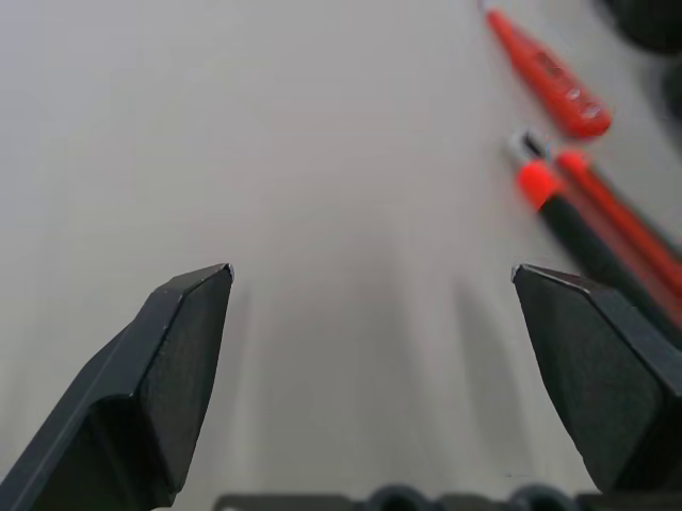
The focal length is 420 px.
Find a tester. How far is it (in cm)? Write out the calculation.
Pixel: (544, 76)
Endpoints: (529, 86), (558, 59)
Apparent span = sqrt((558 - 529)^2 + (86 - 59)^2) = 40 px
True span ≈ 1.9 cm
Depth = focal length * true span / apparent span = 420 * 1.9 / 40 = 19.9 cm
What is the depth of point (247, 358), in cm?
12.5
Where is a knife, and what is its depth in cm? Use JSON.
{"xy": [577, 233], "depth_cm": 15.2}
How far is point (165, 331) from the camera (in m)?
0.07
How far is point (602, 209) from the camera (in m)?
0.15
